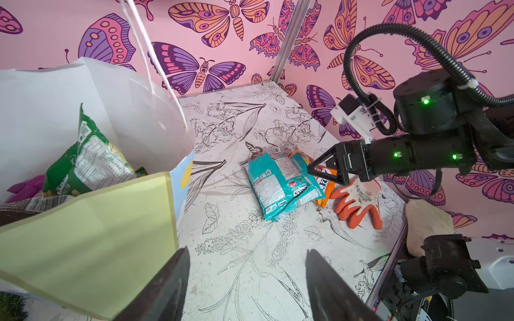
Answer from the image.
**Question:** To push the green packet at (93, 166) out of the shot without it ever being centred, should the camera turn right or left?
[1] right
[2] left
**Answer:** [1] right

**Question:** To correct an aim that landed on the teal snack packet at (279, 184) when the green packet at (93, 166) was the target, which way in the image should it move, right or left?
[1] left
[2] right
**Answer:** [1] left

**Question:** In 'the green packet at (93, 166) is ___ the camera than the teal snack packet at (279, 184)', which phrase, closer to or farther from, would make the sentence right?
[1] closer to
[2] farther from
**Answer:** [1] closer to

